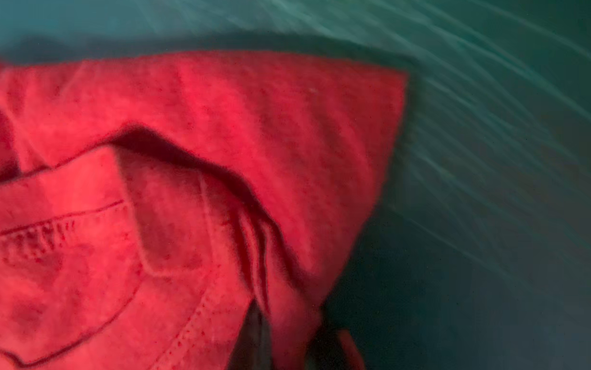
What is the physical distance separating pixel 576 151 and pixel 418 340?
0.199ft

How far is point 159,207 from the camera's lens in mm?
88

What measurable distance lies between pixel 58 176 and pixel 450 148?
0.380ft

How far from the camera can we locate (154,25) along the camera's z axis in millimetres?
100

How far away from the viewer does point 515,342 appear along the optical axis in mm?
94

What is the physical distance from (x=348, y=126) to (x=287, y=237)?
3.2cm

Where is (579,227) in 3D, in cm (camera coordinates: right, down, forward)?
(6.9, 0.9, 8.6)

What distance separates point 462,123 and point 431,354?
60 mm

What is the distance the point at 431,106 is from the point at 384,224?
1.29 inches

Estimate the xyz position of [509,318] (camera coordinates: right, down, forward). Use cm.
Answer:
(5.5, 3.1, 9.3)

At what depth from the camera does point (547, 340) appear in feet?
0.30

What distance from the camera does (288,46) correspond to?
9.3cm

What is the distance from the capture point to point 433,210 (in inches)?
3.65

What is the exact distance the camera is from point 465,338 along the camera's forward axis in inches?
3.78

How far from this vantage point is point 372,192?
0.287 ft

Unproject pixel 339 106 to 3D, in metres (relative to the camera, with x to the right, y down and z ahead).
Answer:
(0.011, -0.019, 0.083)

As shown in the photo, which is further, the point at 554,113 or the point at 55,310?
the point at 55,310

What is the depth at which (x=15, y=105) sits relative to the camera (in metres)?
0.09

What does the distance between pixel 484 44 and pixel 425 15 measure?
0.053ft
